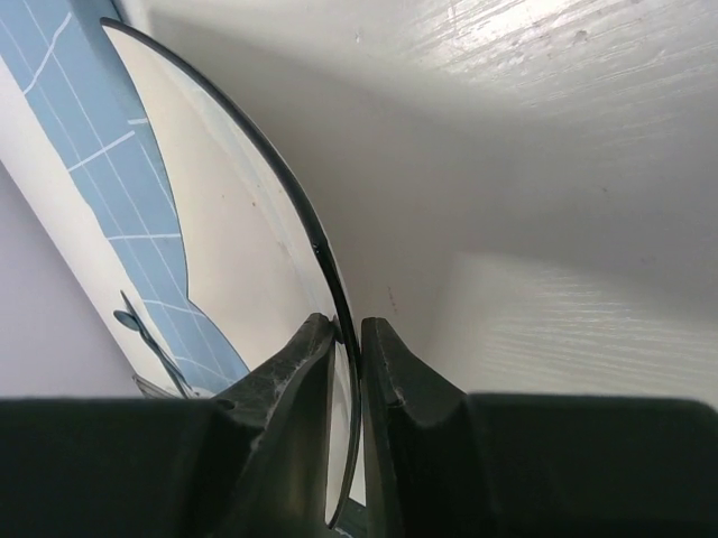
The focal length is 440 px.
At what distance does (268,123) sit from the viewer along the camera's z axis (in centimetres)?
20.6

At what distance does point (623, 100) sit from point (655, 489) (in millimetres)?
107

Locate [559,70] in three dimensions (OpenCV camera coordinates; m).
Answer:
(0.053, -0.051, 0.114)

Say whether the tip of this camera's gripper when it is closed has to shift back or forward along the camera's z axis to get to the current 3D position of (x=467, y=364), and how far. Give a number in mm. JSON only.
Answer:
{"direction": "forward", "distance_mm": 47}

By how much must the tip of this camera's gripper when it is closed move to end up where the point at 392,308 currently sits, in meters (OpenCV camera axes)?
(0.020, 0.002, 0.063)

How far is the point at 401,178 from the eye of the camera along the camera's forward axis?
169mm

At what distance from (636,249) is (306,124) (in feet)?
0.434

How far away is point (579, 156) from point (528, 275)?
0.045m

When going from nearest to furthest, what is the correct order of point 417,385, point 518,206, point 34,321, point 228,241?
point 417,385, point 518,206, point 228,241, point 34,321

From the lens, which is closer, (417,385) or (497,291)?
(417,385)

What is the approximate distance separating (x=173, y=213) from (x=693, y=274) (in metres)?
0.321

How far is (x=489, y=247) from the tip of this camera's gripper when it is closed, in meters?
0.057

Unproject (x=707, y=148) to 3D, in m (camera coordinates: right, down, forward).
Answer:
(0.082, -0.027, 0.102)

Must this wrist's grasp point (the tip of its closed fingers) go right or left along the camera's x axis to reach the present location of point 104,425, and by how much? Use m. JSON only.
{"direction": "left", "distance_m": 0.016}

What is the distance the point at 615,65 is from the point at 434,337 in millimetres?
129

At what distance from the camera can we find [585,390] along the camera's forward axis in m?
0.159

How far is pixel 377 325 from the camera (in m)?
0.128

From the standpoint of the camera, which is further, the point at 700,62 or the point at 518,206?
the point at 518,206

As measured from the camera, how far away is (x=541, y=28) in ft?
0.369

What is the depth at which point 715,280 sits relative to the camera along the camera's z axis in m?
0.114

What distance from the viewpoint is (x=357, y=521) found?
397mm

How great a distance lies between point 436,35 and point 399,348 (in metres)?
0.094

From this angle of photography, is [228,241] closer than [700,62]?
No

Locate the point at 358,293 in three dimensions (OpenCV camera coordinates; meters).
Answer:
(0.001, 0.014, 0.225)

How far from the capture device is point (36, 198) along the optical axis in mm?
681

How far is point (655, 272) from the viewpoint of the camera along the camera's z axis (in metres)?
0.123

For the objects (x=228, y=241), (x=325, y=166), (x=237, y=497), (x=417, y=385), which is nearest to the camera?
(x=237, y=497)
